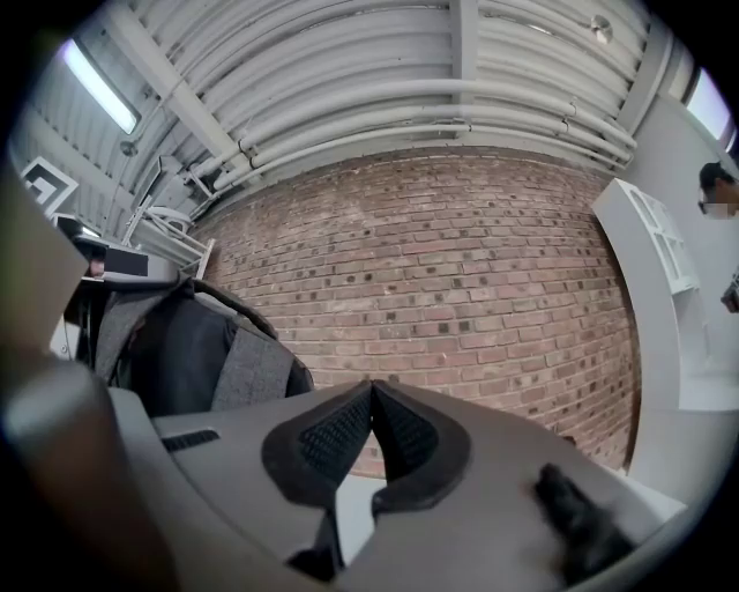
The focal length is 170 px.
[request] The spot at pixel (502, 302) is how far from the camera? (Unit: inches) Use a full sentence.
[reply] From the lens, the spot at pixel (502, 302) is about 23.7 in away.
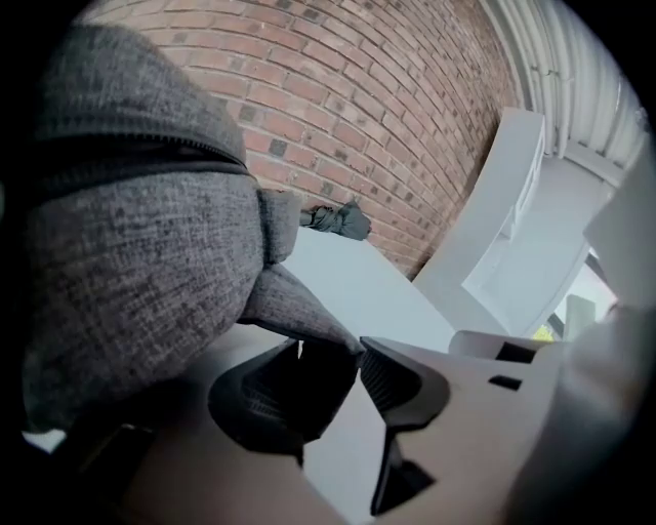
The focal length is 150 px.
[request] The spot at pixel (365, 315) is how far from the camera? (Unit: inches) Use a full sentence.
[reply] From the lens, the spot at pixel (365, 315) is about 9.0 in away.
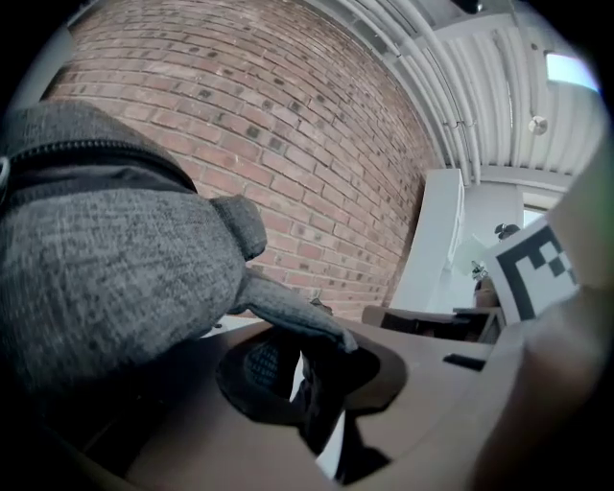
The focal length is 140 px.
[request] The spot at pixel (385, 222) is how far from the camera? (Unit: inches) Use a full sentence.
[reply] From the lens, the spot at pixel (385, 222) is about 30.2 in away.
